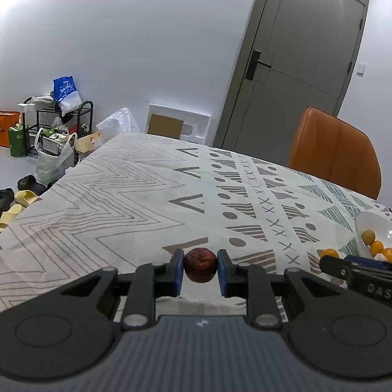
How far does the patterned tablecloth at 120,205 sit from the orange chair at 337,148?

~0.78 m.

I'd like to know the distance between the white bowl at 385,223 and pixel 126,67.

~1.72 m.

Which is the closer of the two, the greenish fruit at 367,236 or the orange chair at 337,148?

The greenish fruit.

Please verify whether the lens is less than 1 m from pixel 268,112. Reply YES or NO.

NO.

which of the grey door at 297,69 and the white bowl at 385,223 does the camera see from farther away

The grey door.

I'd like the distance from the camera to the patterned tablecloth at 120,205.

~0.24 m.

Between pixel 248,168 and the rack at 80,111, which is further from where the shot was taken?

The rack at 80,111.

distance from camera to pixel 126,67?

~1.40 m.

